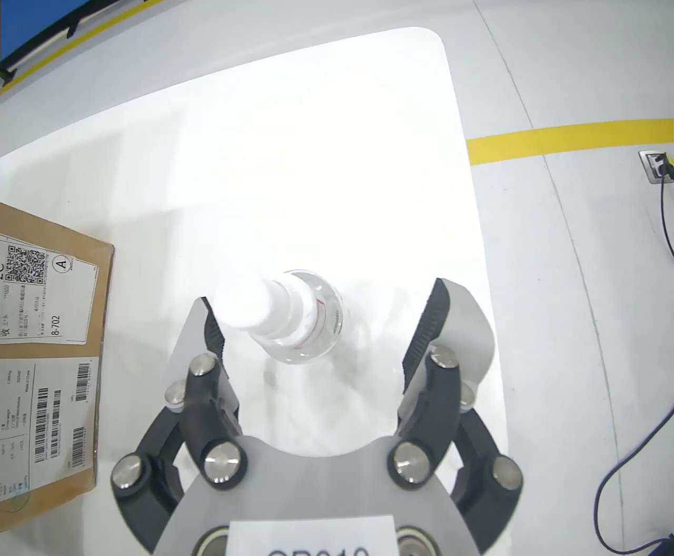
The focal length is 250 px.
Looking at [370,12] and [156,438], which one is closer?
[156,438]

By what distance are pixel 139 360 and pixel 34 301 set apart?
9.0 centimetres

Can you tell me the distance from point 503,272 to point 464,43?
0.962 m

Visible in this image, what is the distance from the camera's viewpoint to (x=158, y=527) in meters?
0.060

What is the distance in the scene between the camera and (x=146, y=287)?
239mm

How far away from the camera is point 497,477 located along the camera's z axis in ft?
0.204

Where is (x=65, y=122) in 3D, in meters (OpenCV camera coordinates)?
(-1.476, -0.936, 1.365)

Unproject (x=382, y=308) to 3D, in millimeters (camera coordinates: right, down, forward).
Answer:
(43, 21, 191)

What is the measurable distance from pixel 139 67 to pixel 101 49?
47.2cm

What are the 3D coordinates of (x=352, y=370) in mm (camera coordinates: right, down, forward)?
(21, 65, 189)

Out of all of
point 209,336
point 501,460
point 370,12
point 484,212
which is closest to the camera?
point 501,460

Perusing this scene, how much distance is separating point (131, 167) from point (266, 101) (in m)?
0.161

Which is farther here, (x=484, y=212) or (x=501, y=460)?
(x=484, y=212)

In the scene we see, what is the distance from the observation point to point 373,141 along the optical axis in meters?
0.214

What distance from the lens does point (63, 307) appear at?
209 millimetres

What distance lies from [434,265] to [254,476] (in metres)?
0.171

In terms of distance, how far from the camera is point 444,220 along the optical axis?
0.191 metres

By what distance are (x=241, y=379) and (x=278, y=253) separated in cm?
10.5

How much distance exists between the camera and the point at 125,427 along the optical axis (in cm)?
22.3

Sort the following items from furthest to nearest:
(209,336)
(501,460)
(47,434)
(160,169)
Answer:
(160,169)
(47,434)
(209,336)
(501,460)

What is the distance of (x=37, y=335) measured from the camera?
7.46 inches

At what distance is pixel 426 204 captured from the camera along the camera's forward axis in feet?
0.644
